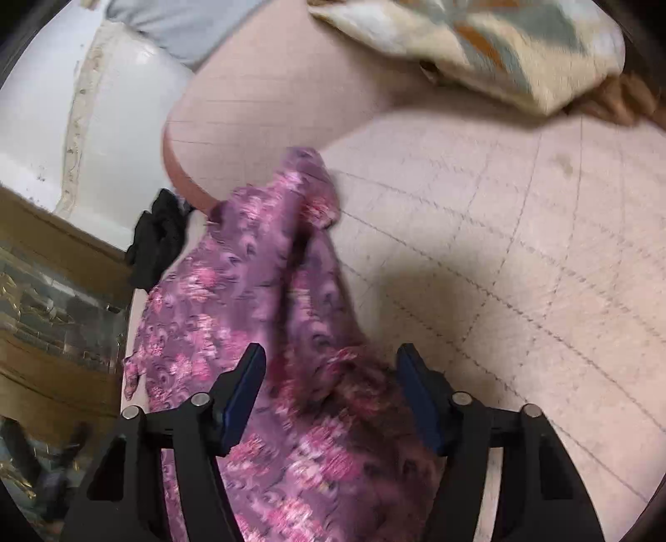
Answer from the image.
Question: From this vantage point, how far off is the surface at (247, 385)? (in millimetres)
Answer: 88

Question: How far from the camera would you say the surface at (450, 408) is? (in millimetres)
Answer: 69

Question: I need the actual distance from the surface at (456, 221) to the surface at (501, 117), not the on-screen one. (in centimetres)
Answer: 11.2

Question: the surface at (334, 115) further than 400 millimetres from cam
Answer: No

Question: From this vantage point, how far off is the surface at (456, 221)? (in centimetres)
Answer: 15.0

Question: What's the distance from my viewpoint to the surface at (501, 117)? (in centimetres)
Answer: 14.6

